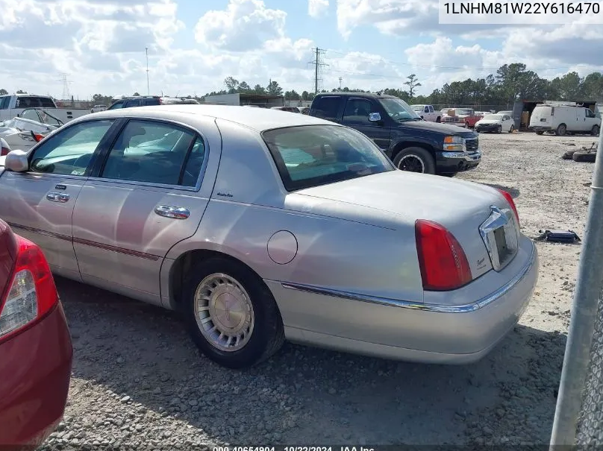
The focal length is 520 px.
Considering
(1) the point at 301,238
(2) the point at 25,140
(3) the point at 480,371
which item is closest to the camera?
(1) the point at 301,238

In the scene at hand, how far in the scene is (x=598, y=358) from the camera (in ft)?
6.74

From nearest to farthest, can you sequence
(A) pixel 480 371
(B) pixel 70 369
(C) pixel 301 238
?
(B) pixel 70 369 → (C) pixel 301 238 → (A) pixel 480 371

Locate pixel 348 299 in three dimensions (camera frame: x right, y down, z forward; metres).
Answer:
(0.24, 0.39, 2.74)

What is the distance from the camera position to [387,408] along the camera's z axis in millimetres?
2968

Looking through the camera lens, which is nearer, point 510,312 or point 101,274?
point 510,312

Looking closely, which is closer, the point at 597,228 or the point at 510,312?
the point at 597,228

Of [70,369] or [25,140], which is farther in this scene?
[25,140]

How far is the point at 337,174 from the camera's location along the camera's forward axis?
352cm

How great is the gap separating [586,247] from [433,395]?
5.44 feet

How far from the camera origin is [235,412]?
2894 millimetres

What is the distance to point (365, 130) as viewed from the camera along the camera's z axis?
1043 cm

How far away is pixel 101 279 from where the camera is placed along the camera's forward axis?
3.84 m

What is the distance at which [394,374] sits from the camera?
3.31 meters

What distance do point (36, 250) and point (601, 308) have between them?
231cm

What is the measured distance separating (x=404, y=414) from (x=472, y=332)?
0.66m

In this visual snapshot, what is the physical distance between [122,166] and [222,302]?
1.34 m

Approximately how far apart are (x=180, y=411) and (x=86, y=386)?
0.67m

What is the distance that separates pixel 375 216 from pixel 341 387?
1119mm

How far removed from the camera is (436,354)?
2.66 metres

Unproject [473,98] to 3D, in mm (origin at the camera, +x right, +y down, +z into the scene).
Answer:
(21588, -16022, 65464)

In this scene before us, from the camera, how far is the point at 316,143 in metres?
3.71

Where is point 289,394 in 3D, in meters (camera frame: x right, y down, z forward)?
(-0.07, 0.99, 3.07)
